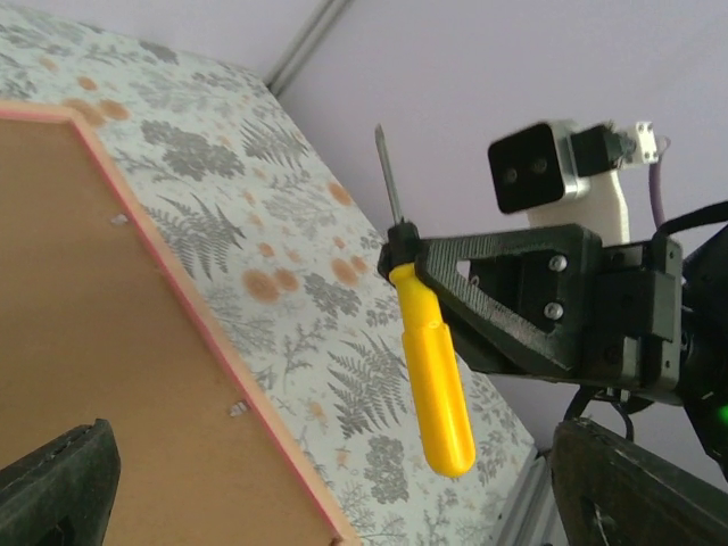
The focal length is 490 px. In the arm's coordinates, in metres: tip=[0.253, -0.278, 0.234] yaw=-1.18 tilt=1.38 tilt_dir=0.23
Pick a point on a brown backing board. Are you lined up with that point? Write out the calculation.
Brown backing board: pixel (17, 329)
Where the gripper would land if lowered straight down: below the picture
Error right in the picture ≈ -0.070 m
Error up in the picture ≈ 0.151 m
Picture right, in the arm's axes = (cos(yaw), sin(yaw)) = (cos(-1.18), sin(-1.18)) = (0.381, -0.925)
Picture up, in the arm's axes = (-sin(yaw), cos(yaw)) = (0.925, 0.381)
Move = error right × picture right + error up × picture up = -0.070 × (0.381, -0.925) + 0.151 × (0.925, 0.381) = (0.113, 0.122) m
Target = tip + move = (0.253, -0.278) + (0.113, 0.122) = (0.366, -0.156) m
Length of the move = √(0.113² + 0.122²) = 0.166 m
Lined up (within 0.02 m)? 0.166 ≥ 0.02, so no
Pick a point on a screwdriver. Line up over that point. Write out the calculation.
Screwdriver: pixel (446, 440)
Where the gripper would land if lowered straight down: below the picture
Error right in the picture ≈ 0.079 m
Error up in the picture ≈ 0.048 m
Picture right, in the arm's axes = (cos(yaw), sin(yaw)) = (cos(-1.18), sin(-1.18)) = (0.381, -0.925)
Picture up, in the arm's axes = (-sin(yaw), cos(yaw)) = (0.925, 0.381)
Move = error right × picture right + error up × picture up = 0.079 × (0.381, -0.925) + 0.048 × (0.925, 0.381) = (0.074, -0.055) m
Target = tip + move = (0.253, -0.278) + (0.074, -0.055) = (0.327, -0.333) m
Length of the move = √(0.074² + (-0.055)²) = 0.092 m
Lined up before moving (within 0.02 m)? 0.092 ≥ 0.02, so no
